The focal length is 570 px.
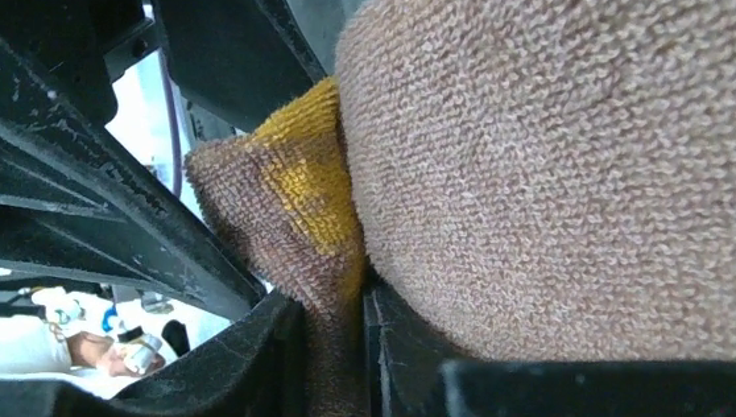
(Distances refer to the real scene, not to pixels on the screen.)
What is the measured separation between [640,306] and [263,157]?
0.246 feet

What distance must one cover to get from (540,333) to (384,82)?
0.152 feet

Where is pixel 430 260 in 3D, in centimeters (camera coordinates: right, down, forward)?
(1.1, 0.9, 10.1)

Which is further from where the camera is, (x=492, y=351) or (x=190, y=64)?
(x=190, y=64)

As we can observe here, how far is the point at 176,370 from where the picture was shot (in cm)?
8.0

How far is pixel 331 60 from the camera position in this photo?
0.17 metres

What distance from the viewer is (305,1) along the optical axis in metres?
0.18

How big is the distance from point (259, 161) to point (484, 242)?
51 mm

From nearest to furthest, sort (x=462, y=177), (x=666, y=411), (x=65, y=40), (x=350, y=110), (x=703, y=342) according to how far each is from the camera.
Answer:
(x=666, y=411), (x=703, y=342), (x=462, y=177), (x=350, y=110), (x=65, y=40)

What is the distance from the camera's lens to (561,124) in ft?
0.22

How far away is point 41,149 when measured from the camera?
0.10 metres

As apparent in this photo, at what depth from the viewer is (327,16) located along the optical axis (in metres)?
0.17

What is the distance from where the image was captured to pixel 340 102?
11.8 cm

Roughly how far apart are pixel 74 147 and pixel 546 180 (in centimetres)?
8.5

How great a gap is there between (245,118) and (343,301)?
0.07 m

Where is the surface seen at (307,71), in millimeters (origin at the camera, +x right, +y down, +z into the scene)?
(-15, -34, 142)

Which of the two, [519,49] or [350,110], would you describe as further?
[350,110]

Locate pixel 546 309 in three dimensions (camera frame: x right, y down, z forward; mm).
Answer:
(25, 14, 80)

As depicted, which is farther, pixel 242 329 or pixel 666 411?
pixel 242 329

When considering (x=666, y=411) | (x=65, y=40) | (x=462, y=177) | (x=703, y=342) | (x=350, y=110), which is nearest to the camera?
(x=666, y=411)

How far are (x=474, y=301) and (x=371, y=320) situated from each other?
20 mm

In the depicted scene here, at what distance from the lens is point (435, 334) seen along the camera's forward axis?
9.8 cm

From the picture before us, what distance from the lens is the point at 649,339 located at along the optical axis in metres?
0.07
